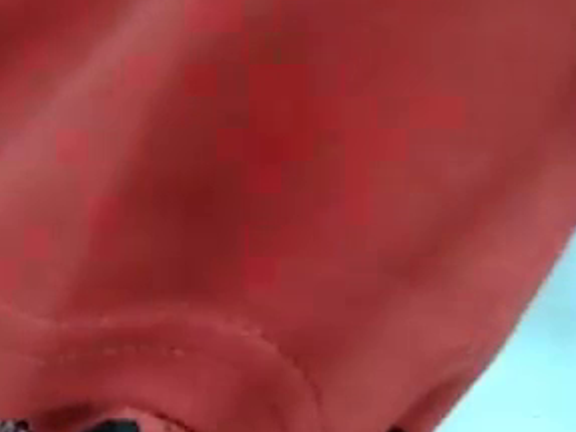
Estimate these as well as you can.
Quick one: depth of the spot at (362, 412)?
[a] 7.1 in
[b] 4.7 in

[b] 4.7 in

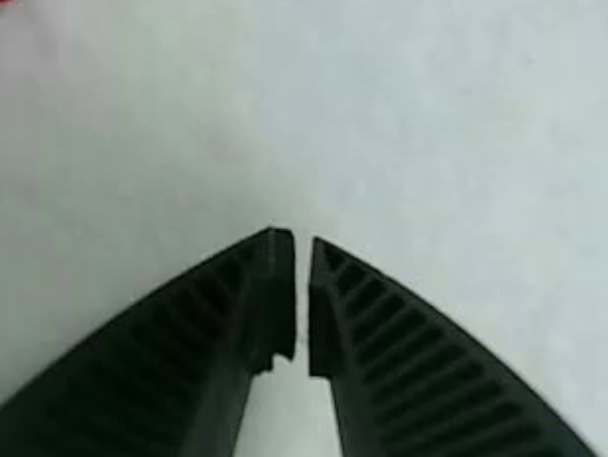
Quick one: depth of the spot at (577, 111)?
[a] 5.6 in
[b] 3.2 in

[a] 5.6 in

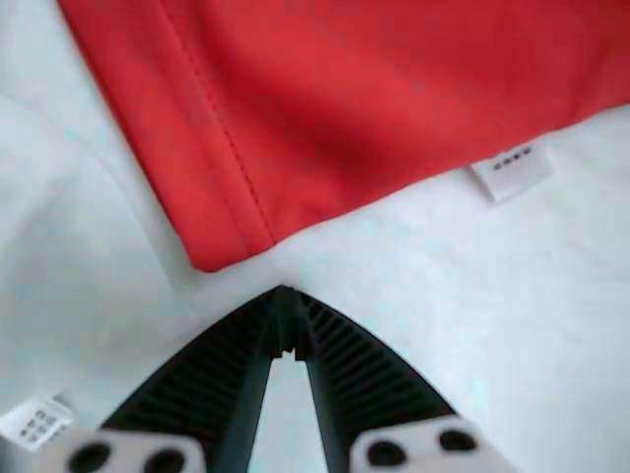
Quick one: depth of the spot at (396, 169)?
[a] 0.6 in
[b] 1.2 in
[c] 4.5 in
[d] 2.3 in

[c] 4.5 in

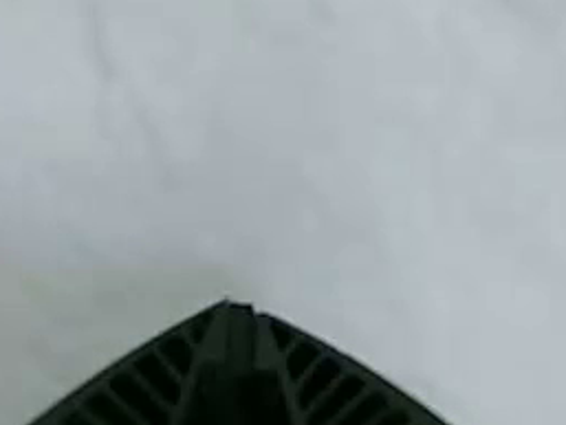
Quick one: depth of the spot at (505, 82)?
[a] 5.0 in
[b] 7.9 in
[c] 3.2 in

[a] 5.0 in

